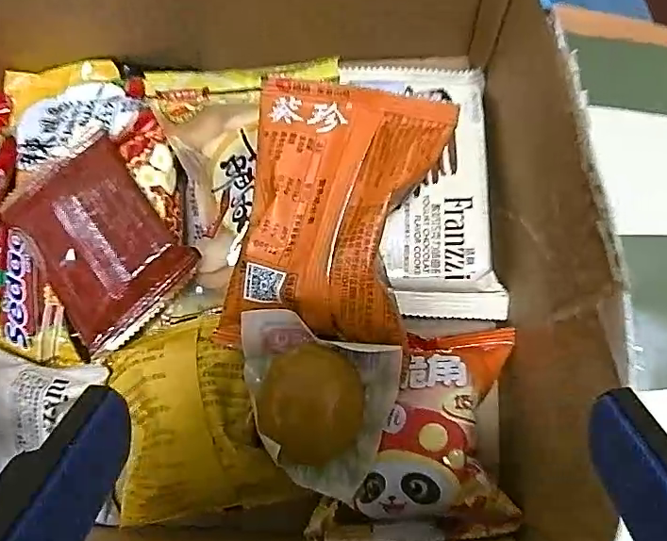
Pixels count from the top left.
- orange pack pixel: (339, 202)
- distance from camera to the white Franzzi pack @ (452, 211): 250 millimetres
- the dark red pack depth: 244 millimetres
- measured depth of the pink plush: pink plush not found
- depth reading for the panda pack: 201 millimetres
